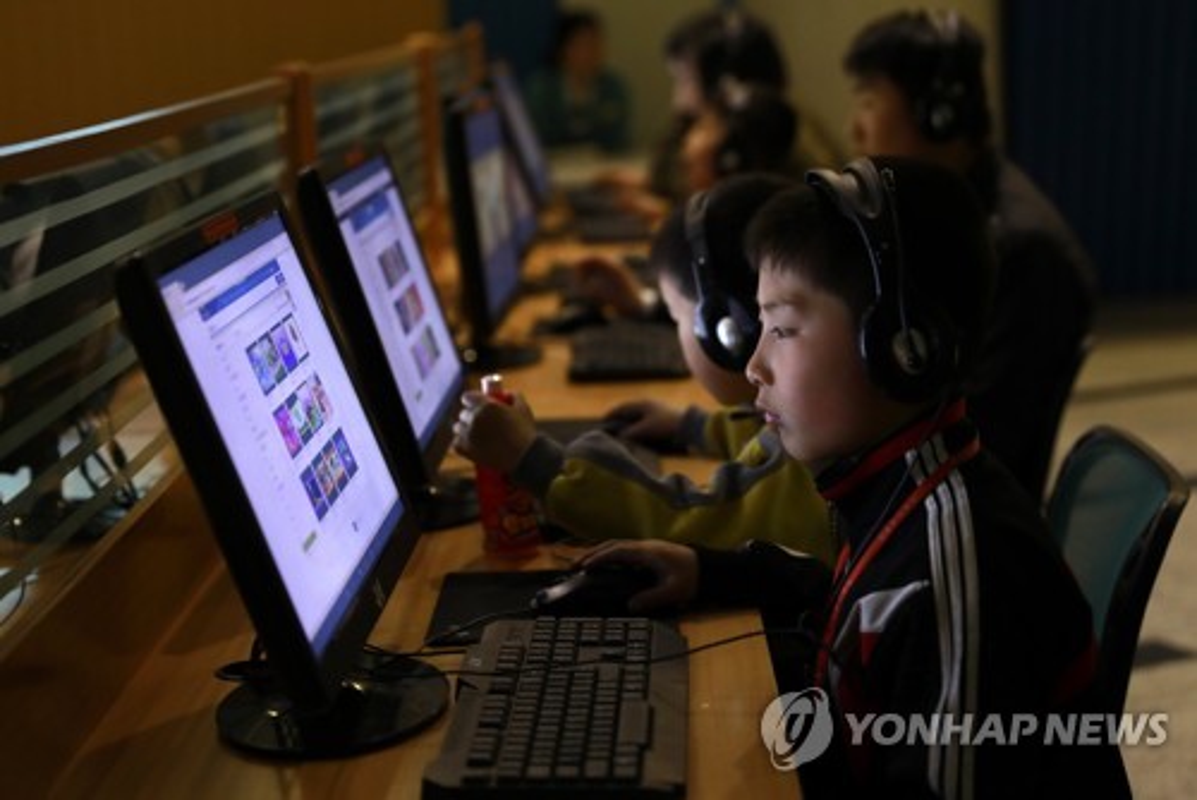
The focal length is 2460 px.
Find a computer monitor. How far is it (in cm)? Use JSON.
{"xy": [281, 480], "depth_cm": 170.4}
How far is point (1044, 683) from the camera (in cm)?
179.5
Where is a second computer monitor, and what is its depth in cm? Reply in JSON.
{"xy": [391, 319], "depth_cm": 222.3}
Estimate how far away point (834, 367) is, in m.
1.89
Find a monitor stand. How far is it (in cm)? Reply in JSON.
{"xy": [345, 719], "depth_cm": 180.6}
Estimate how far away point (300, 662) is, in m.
1.66
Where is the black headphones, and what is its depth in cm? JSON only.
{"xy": [894, 307], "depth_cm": 182.8}
